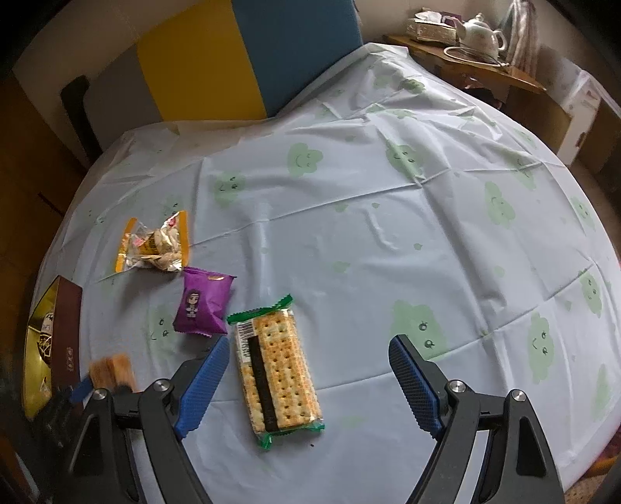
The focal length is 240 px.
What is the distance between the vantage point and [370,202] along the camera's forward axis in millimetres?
220

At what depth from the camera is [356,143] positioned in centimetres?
26.1

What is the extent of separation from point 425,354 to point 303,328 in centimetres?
9.6

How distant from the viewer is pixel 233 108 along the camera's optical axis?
2.081 feet

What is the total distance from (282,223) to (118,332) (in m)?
0.233

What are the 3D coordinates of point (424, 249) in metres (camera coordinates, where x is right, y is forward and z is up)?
(0.100, 0.189, 0.018)

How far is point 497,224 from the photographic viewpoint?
18.0 centimetres

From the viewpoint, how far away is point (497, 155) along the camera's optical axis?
217 millimetres

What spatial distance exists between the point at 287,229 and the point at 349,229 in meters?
0.058

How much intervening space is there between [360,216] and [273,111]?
0.683 meters

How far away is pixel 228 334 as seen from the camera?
18.9 centimetres

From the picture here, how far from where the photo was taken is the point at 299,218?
0.747ft

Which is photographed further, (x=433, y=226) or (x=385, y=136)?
(x=385, y=136)

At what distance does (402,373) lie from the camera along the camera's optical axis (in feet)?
0.306

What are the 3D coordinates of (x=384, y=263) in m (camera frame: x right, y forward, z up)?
(0.063, 0.191, 0.006)

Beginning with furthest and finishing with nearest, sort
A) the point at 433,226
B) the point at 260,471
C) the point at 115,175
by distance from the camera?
the point at 115,175 > the point at 433,226 > the point at 260,471

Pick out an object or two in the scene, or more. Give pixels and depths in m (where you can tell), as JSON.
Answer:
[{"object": "purple pouch", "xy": [202, 302], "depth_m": 0.178}, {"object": "crumpled yellow wrapper", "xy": [155, 242], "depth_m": 0.222}, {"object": "white teapot", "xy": [481, 35]}, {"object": "green-edged cracker pack", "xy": [278, 365], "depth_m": 0.155}]

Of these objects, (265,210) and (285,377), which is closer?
(285,377)
